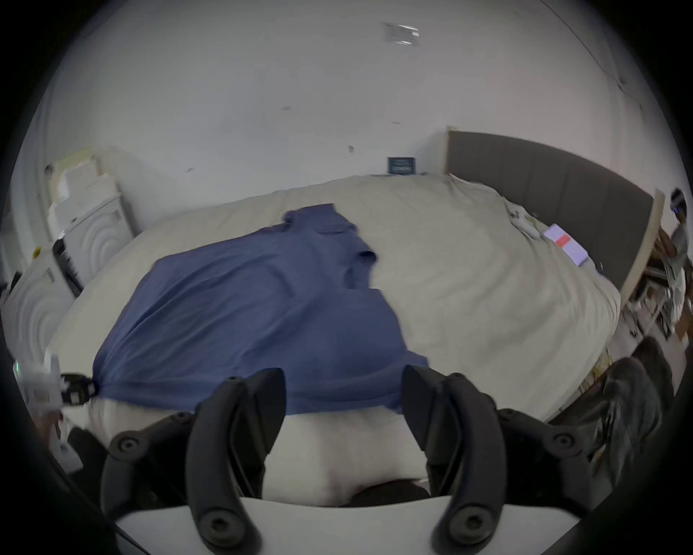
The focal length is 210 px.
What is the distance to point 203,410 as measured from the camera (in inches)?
2.12

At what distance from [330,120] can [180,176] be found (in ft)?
3.210

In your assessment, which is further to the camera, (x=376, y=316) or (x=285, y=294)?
(x=285, y=294)

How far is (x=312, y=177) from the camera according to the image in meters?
1.089

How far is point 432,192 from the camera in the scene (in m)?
0.727

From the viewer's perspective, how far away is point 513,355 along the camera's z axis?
208 mm

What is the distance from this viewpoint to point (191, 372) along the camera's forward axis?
0.701 feet

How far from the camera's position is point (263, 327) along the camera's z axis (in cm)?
27.6

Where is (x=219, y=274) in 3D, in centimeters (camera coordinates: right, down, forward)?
(-27.1, -0.8, 38.4)

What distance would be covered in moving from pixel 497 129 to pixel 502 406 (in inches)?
68.41

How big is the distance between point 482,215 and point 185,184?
1.541m

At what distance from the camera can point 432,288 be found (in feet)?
1.079

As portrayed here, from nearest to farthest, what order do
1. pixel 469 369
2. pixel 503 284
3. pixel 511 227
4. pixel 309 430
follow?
pixel 309 430 → pixel 469 369 → pixel 503 284 → pixel 511 227

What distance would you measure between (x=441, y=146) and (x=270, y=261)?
1.284 metres

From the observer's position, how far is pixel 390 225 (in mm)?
517

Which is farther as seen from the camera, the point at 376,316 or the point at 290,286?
the point at 290,286

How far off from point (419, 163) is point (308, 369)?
1.322m

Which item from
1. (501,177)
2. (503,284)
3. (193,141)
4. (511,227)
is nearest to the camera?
(503,284)

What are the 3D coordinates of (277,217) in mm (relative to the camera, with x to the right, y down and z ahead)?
(-223, -195, 622)

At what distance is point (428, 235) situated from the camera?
1.526 ft

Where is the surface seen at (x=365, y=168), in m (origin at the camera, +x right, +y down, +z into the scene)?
(0.112, -0.649, 1.102)

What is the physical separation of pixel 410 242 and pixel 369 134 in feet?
3.004

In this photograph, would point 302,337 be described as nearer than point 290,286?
Yes
